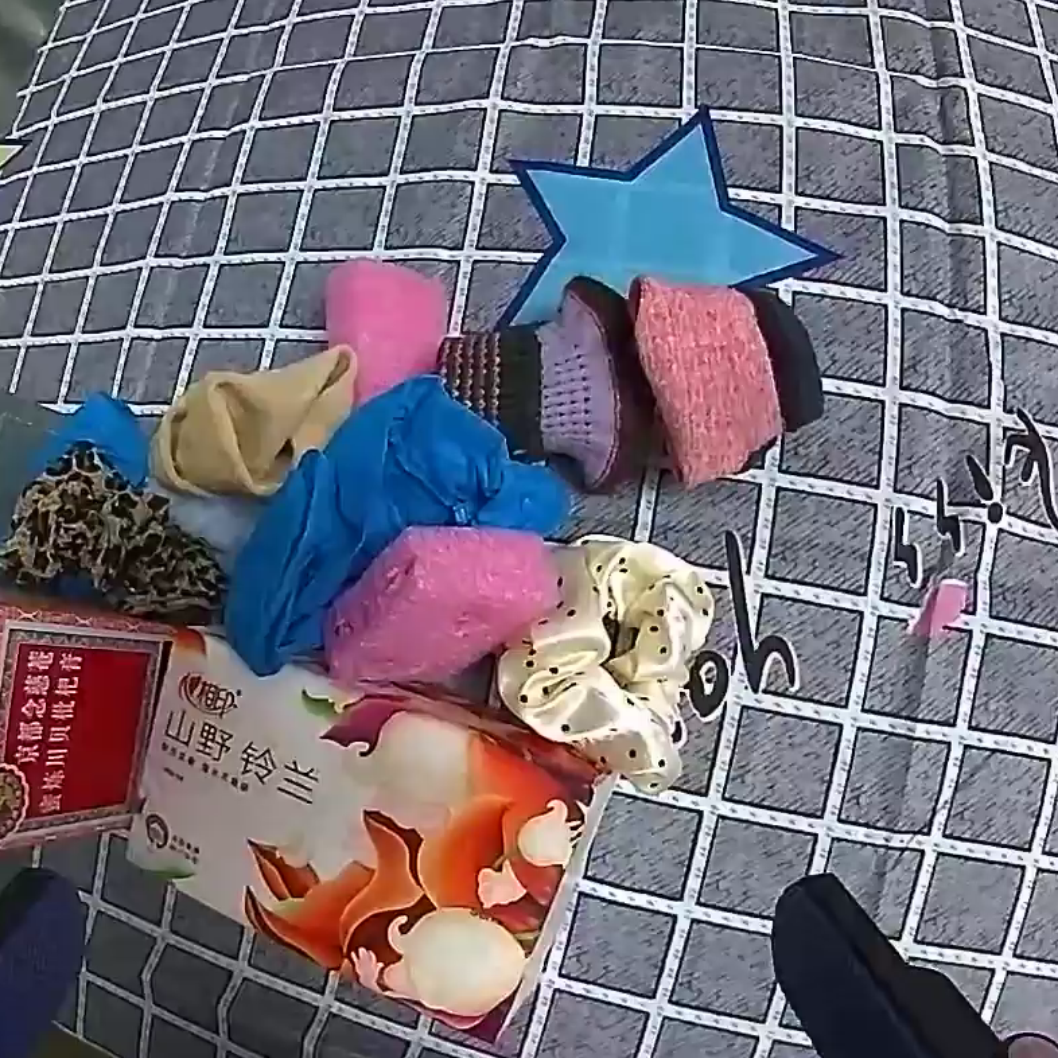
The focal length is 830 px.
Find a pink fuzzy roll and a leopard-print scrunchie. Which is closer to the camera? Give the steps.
Pink fuzzy roll: pixel (443, 601), depth ≈ 22.7 cm
Leopard-print scrunchie: pixel (107, 526), depth ≈ 27.1 cm
Depths: 22.7 < 27.1
Closer to the camera: pink fuzzy roll
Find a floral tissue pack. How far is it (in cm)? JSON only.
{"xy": [389, 836], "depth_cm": 24.2}
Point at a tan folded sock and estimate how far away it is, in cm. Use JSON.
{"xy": [248, 432], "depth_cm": 26.5}
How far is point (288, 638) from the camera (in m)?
0.247
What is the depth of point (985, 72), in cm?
23.0
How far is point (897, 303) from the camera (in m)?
0.251
